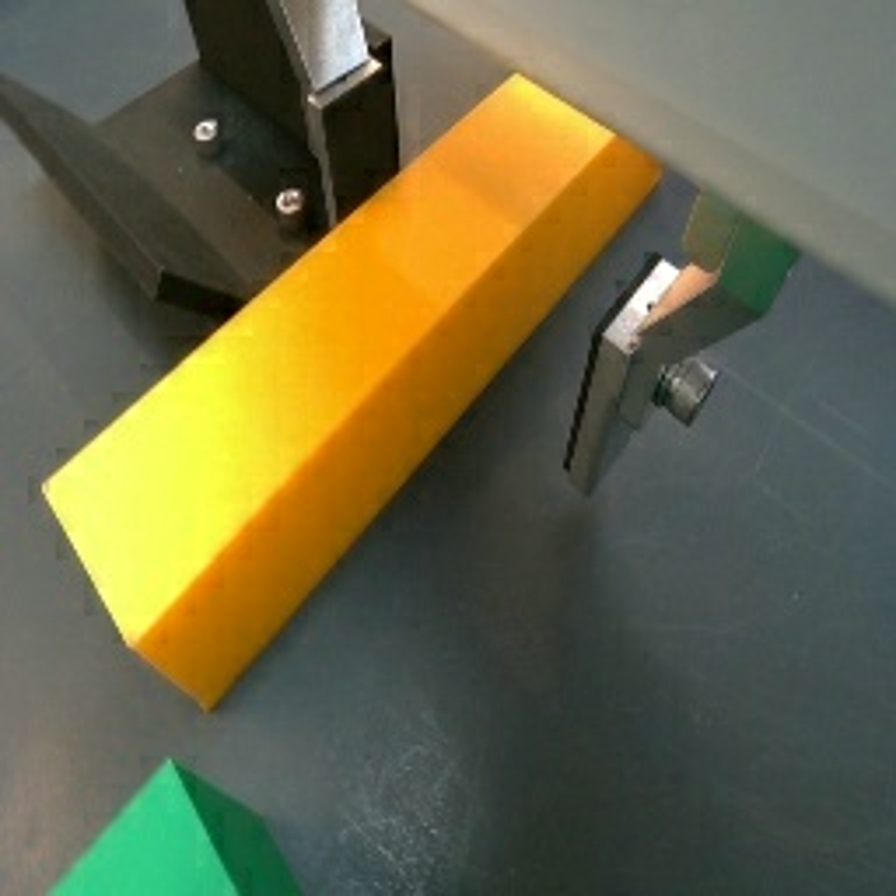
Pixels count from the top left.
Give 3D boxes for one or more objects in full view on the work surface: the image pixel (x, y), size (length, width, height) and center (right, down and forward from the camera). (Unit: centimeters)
yellow rectangular block: [208, 512], [18.0, 4.0, 3.7], [-0.6, -2.8, 15.2] cm

